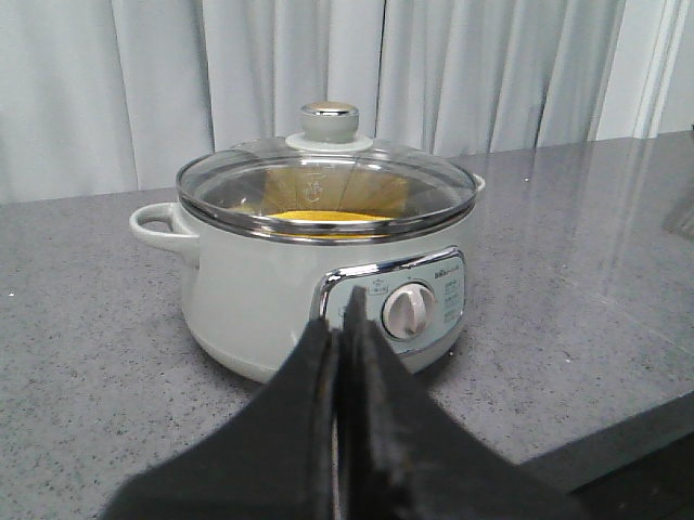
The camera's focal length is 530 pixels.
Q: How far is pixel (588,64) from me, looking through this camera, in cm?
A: Approximately 109.6 centimetres.
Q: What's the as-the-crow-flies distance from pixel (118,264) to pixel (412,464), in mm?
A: Approximately 584 millimetres.
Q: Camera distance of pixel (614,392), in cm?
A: Approximately 40.8 centimetres.
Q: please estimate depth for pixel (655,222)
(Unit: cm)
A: Approximately 73.2 centimetres.
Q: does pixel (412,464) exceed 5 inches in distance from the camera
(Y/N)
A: N.
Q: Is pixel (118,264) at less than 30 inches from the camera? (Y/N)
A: Y.
